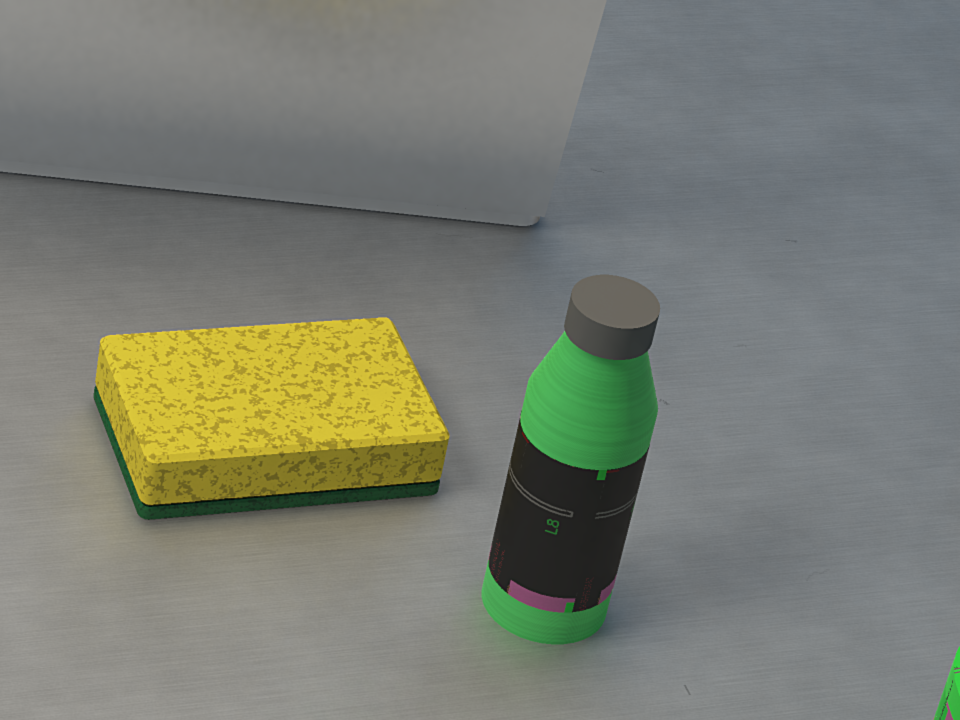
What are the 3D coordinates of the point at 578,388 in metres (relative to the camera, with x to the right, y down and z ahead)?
(0.033, 0.009, 1.072)

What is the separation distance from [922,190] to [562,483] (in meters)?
0.382

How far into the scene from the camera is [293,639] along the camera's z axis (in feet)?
3.640

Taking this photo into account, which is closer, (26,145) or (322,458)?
(322,458)

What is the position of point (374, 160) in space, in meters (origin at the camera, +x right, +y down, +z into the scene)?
(-0.042, -0.080, 1.303)

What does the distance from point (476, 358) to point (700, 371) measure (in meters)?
0.090

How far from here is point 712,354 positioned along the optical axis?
1287mm

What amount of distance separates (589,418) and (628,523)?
5.7 centimetres

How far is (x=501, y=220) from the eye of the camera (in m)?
1.331

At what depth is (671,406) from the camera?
125.4 centimetres

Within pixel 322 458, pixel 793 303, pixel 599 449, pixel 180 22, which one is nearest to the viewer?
pixel 599 449

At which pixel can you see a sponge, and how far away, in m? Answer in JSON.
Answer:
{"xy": [268, 417], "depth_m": 1.159}

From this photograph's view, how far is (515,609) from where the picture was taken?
1.125m

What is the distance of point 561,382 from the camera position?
1075 mm

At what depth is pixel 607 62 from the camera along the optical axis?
145.4 cm

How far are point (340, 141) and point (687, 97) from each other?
21.2 centimetres

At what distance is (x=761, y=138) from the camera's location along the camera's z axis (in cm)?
142.5

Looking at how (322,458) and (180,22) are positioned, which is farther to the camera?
(180,22)
